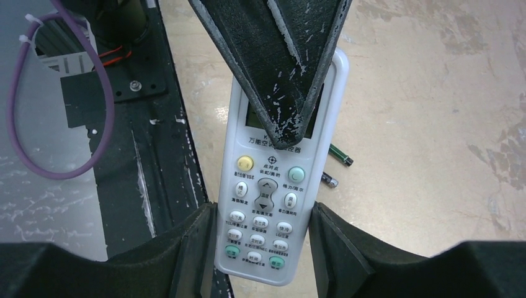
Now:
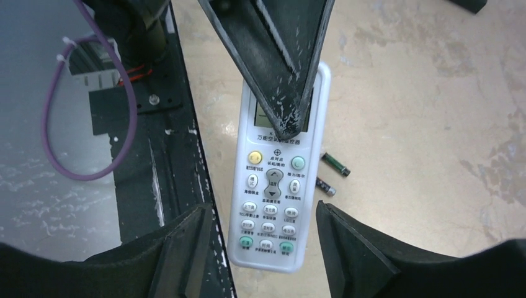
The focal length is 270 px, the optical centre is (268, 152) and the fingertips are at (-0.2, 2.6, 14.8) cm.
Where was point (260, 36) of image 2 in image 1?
[255, 12]
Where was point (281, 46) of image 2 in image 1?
[282, 28]
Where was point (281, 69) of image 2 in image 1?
[282, 59]
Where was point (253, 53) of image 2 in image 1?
[245, 35]
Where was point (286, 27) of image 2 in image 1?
[293, 2]
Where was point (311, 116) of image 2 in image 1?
[318, 118]
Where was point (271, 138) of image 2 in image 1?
[265, 143]
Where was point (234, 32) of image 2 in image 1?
[222, 5]
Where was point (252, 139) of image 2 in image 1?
[242, 142]
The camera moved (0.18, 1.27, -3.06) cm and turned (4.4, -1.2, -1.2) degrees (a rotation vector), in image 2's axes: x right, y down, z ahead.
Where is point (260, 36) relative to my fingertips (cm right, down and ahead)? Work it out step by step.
Match in image 1: (255, 12)
Lens distortion: small
Corrected for the turn = (255, 12) rotated by (-4.4, 1.2, 1.2) degrees = (264, 37)
Shift in x = 264 - 260 = 4 px, too small to triangulate
Depth by eye ≈ 13.3 cm
Right of the camera = (x - centre x) × depth / focal length = (260 - 268) × 13.3 / 270 = -0.4 cm
Down from the camera = (y - centre y) × depth / focal length = (36 - 152) × 13.3 / 270 = -5.7 cm
Offset = (right, down, depth) - fingertips = (-0.4, -5.7, 13.3) - (-0.2, 2.6, 14.8) = (-0.2, -8.3, -1.5) cm
Would closing now pinch that exact spot? no
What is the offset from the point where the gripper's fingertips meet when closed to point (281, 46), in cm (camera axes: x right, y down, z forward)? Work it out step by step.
Match in image 1: (282, 28)
Lens distortion: small
Corrected for the turn = (282, 28) rotated by (-4.4, 1.2, 1.2) degrees = (289, 53)
Shift in x = 289 - 281 = 8 px, too small to triangulate
Depth by eye ≈ 13.2 cm
Right of the camera = (x - centre x) × depth / focal length = (281 - 268) × 13.2 / 270 = 0.6 cm
Down from the camera = (y - centre y) × depth / focal length = (46 - 152) × 13.2 / 270 = -5.2 cm
Offset = (right, down, depth) - fingertips = (0.6, -5.2, 13.2) - (-0.2, 2.6, 14.8) = (0.8, -7.8, -1.6) cm
Would closing now pinch that exact spot? no
